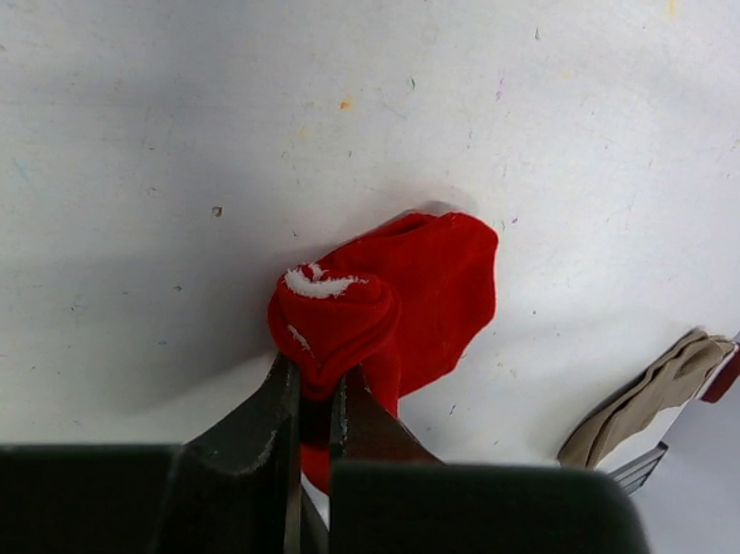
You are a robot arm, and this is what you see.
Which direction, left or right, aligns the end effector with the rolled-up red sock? Should be right.
